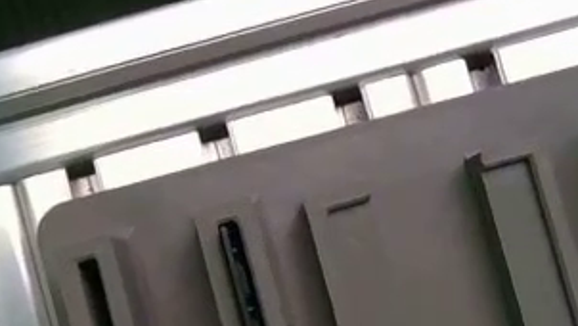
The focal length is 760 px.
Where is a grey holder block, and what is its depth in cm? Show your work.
Location: (517, 190)
Endpoints: (498, 264), (572, 242)
Span in pixels = sqrt((572 - 498)^2 + (264 - 242)^2) = 77 px
Actual span ≈ 1.9 cm
Distance = focal length * actual span / span in pixels = 760 * 1.9 / 77 = 18.8 cm
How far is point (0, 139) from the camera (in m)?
0.22
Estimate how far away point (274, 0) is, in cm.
21.6
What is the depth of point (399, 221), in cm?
20.7
